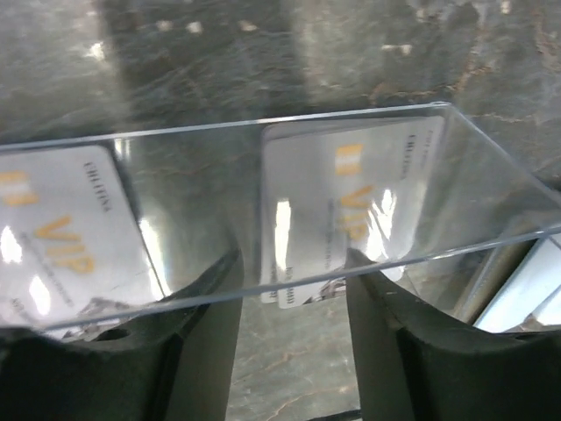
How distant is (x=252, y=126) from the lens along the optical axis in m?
0.12

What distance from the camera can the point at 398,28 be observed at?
107 mm

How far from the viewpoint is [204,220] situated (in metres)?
0.14

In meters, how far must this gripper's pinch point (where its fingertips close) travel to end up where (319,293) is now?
0.05

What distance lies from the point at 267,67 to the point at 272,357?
17.0 centimetres

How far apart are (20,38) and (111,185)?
43 millimetres

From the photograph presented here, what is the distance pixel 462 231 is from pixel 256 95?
0.11 metres

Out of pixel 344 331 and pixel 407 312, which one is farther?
pixel 344 331

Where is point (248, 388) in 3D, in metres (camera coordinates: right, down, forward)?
(-0.020, 0.114, 0.243)

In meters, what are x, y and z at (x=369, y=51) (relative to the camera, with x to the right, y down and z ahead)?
(0.026, -0.046, 0.110)

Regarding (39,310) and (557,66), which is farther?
(39,310)

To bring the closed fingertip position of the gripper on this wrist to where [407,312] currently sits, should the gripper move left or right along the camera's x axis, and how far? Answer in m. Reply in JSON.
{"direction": "right", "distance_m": 0.023}

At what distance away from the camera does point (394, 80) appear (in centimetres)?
11.7

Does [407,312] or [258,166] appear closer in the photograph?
[407,312]

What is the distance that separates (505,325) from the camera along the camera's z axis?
0.743 feet

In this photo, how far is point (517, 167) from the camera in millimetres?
154

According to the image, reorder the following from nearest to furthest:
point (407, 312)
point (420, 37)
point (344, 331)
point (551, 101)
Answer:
1. point (407, 312)
2. point (420, 37)
3. point (551, 101)
4. point (344, 331)

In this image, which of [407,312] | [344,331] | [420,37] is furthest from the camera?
[344,331]

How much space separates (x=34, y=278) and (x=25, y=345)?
0.383 feet

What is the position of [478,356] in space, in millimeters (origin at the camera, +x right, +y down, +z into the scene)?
(22, 16, 41)

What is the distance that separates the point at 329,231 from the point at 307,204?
0.02 meters

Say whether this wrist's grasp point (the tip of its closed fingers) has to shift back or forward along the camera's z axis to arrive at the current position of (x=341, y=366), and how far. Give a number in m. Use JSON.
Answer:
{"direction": "forward", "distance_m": 0.100}

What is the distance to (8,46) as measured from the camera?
9.2 centimetres

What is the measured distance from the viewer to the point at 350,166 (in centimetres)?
13.2

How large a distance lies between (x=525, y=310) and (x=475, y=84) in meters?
0.17

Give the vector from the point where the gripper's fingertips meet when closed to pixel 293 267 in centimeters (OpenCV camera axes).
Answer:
(0.0, 0.5, 0.8)

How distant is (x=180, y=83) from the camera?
4.16 inches
